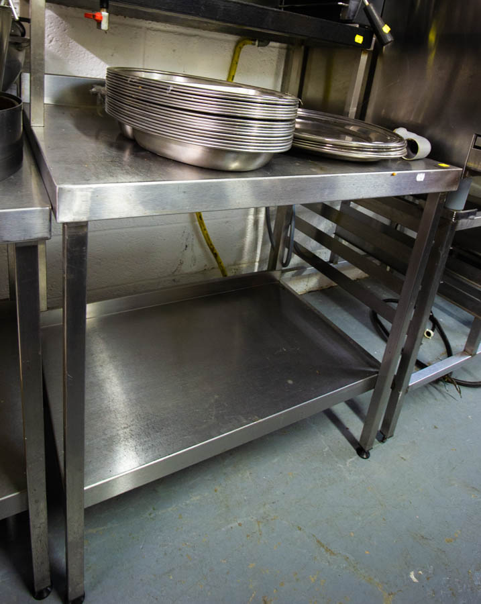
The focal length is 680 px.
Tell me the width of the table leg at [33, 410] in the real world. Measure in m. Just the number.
0.04

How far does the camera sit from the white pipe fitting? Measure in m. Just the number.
1.69

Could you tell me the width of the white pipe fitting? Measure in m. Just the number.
0.07

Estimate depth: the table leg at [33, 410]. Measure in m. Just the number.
1.35

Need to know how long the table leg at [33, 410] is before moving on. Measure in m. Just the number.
0.69

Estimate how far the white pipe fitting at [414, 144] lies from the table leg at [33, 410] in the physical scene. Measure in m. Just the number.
1.09

